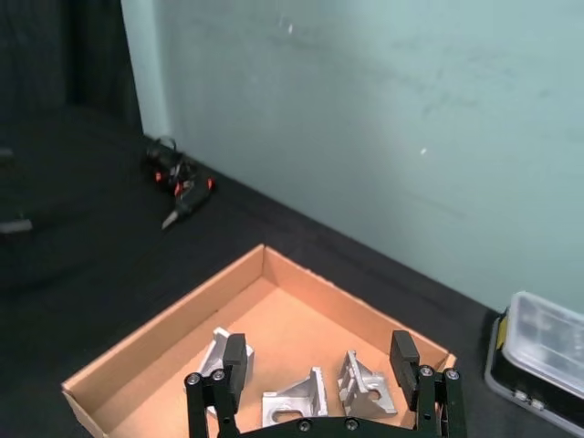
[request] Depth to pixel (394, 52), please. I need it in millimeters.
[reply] 594 millimeters.
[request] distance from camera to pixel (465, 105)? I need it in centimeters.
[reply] 56.2 centimeters.
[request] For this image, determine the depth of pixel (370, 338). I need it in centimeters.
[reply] 32.8 centimeters.
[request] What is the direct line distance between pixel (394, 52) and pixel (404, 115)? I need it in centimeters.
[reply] 10.5 centimeters.
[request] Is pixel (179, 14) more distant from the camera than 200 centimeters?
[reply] No.
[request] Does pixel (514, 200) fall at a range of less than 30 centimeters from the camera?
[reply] No.
